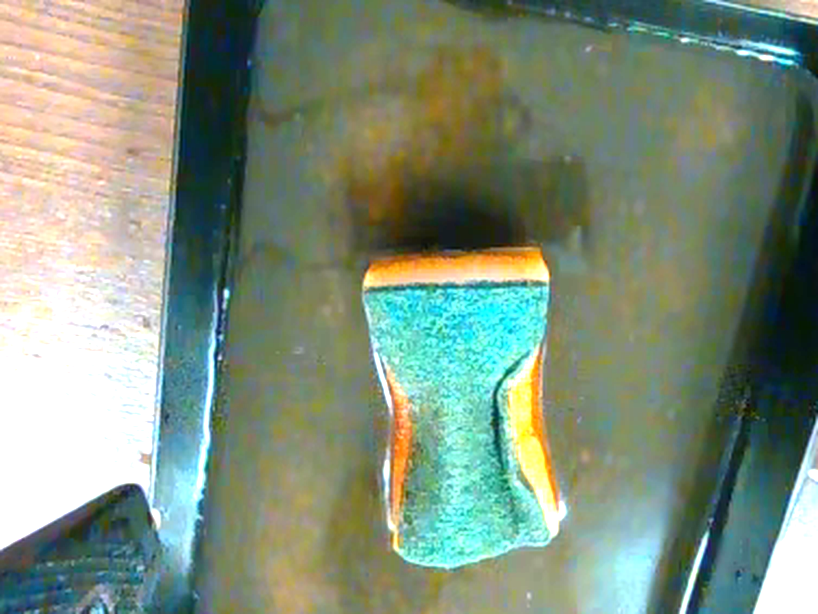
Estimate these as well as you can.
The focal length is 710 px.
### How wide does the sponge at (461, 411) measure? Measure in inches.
about 1.8 inches

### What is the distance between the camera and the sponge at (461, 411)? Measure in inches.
about 8.3 inches

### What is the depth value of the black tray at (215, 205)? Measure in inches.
about 8.5 inches

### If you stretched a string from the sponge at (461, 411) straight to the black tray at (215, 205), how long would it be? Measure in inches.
about 3.9 inches

